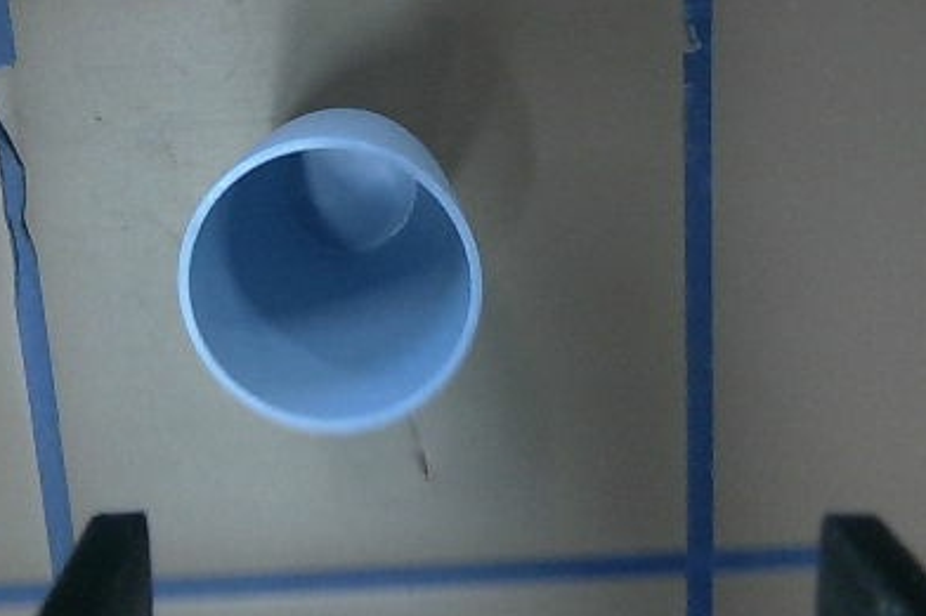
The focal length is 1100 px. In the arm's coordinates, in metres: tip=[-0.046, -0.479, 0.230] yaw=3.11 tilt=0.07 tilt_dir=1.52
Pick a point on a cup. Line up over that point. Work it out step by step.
Cup: at (329, 256)
Going straight down, the gripper lands at: (432, 202)
Error right in the image ≈ -0.036 m
Error up in the image ≈ -0.019 m
Image right, in the arm's axes = (cos(yaw), sin(yaw)) = (cos(3.11), sin(3.11)) = (-1.000, 0.032)
Image up, in the arm's axes = (-sin(yaw), cos(yaw)) = (-0.032, -1.000)
Move = error right × image right + error up × image up = -0.036 × (-1.000, 0.032) + (-0.019) × (-0.032, -1.000) = (0.037, 0.018) m
New position = tip + move = (-0.046, -0.479) + (0.037, 0.018) = (-0.009, -0.461) m
Length of the move = √(0.037² + 0.018²) = 0.041 m
Lined up before the move (within 0.02 m)? 0.041 ≥ 0.02, so no
